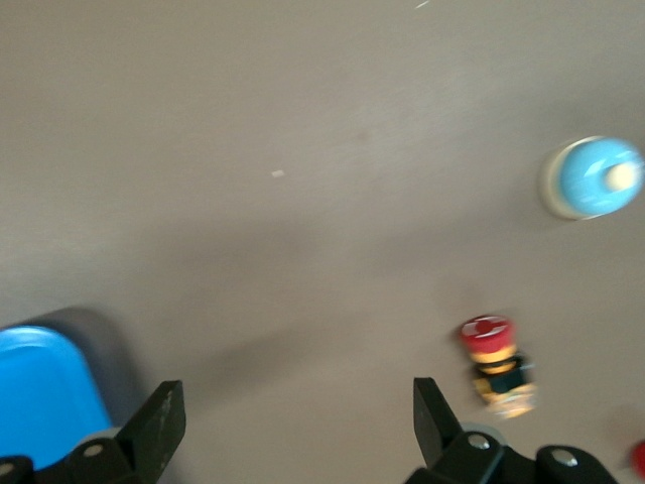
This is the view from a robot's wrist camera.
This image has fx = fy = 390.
For the fingertips to be even with the red-capped button at x=489, y=333, the arm must advance 135 mm.
Horizontally, the red-capped button at x=489, y=333 is offset from the gripper to the right.
